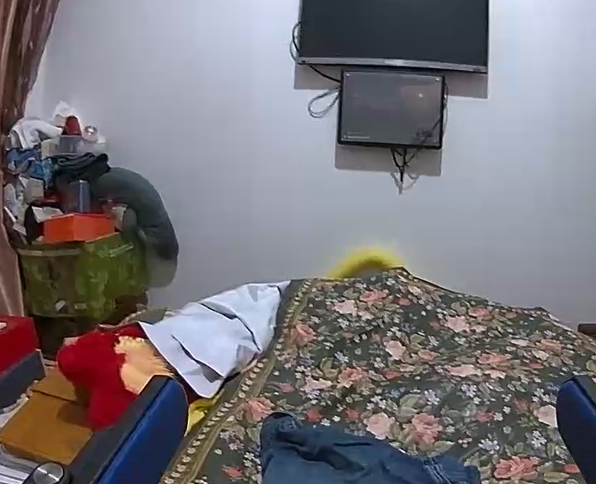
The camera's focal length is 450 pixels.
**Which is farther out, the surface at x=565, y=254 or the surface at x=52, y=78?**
surface at x=52, y=78

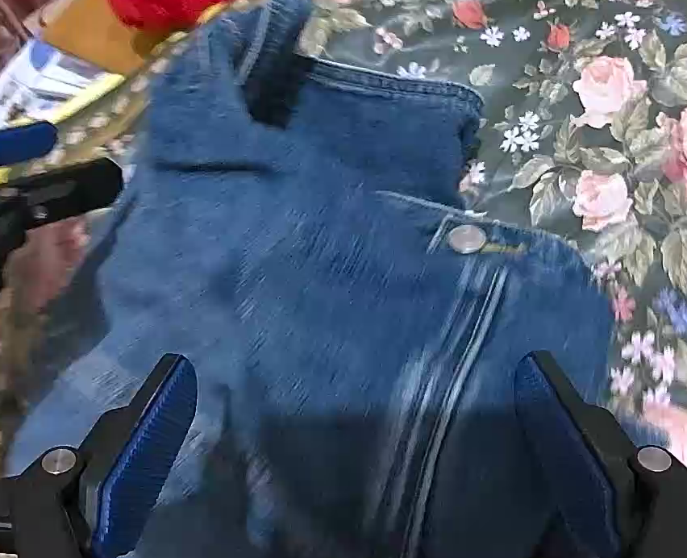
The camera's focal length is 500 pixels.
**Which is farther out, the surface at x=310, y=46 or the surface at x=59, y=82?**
surface at x=59, y=82

